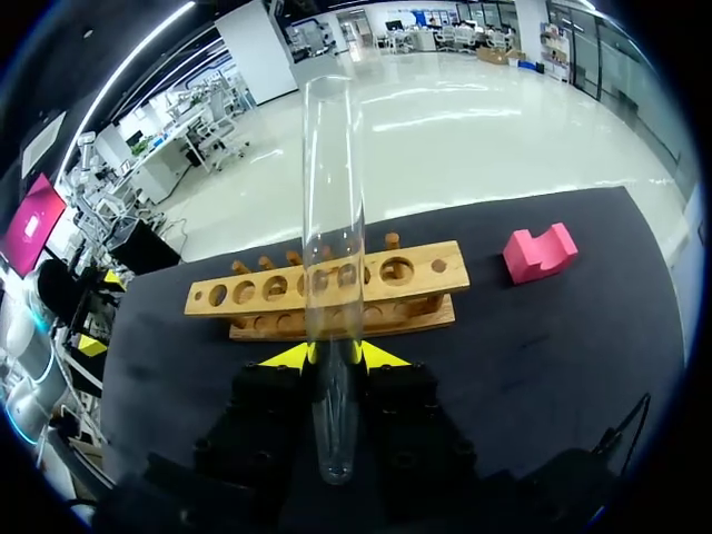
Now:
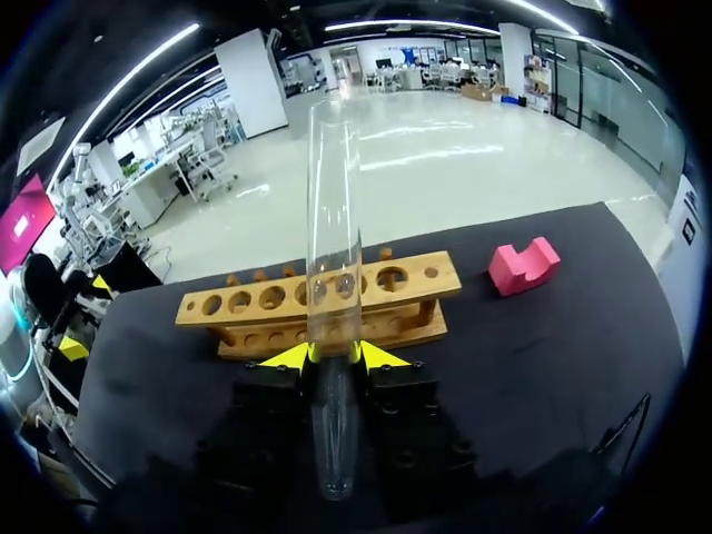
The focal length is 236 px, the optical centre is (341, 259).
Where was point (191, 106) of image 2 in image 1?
[197, 79]
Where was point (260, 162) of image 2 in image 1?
[272, 128]
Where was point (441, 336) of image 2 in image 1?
[448, 324]
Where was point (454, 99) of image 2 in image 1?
[469, 62]
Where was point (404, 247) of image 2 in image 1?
[416, 224]
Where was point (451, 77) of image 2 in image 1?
[465, 39]
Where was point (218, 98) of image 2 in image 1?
[224, 68]
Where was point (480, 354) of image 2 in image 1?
[487, 344]
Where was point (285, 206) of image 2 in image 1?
[299, 170]
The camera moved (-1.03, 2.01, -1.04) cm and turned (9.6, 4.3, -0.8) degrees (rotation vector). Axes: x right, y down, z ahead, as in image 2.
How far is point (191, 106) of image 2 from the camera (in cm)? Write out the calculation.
In image 1: (197, 79)
Lens distortion: too large to triangulate
Estimated depth ≈ 401.0 cm
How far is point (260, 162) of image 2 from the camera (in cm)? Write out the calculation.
In image 1: (272, 128)
Lens distortion: too large to triangulate
Estimated depth ≈ 302.3 cm
